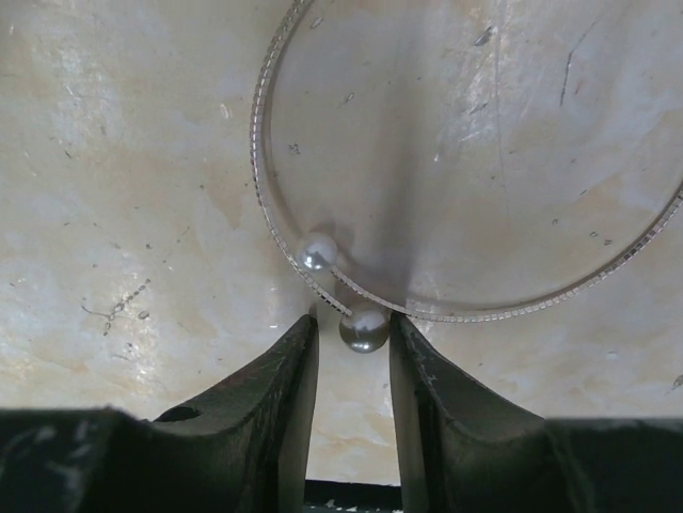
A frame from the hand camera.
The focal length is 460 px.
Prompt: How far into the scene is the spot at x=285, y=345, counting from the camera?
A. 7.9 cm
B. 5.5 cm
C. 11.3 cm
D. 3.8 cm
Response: C.

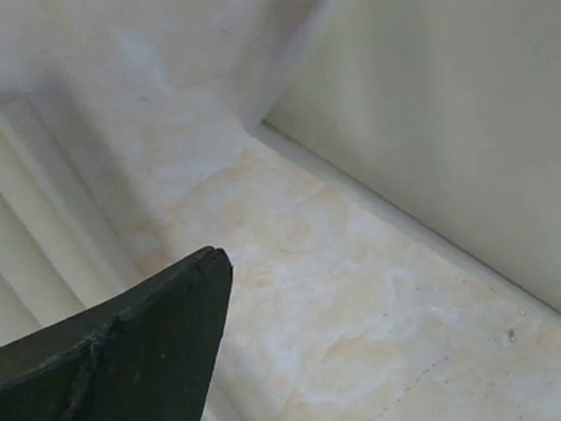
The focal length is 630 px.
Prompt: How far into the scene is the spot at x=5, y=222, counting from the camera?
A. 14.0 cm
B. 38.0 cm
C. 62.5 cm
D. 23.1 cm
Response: D.

